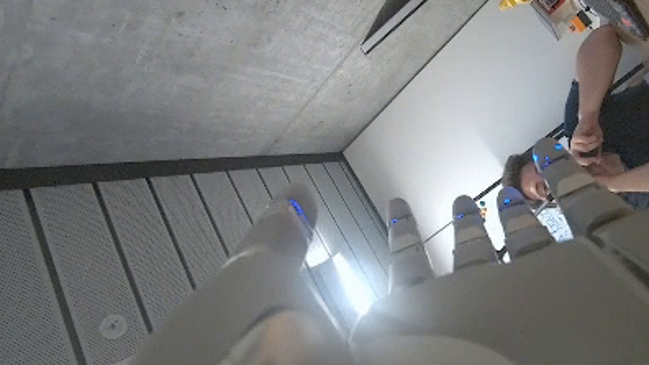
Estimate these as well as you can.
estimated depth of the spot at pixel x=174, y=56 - 1.31 m
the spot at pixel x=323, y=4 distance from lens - 1.45 m
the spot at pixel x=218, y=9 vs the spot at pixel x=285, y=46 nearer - the spot at pixel x=218, y=9
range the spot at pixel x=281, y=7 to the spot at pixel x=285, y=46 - 0.20 m
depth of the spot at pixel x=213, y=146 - 1.87 m
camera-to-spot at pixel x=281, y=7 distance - 1.35 m
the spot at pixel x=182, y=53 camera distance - 1.32 m
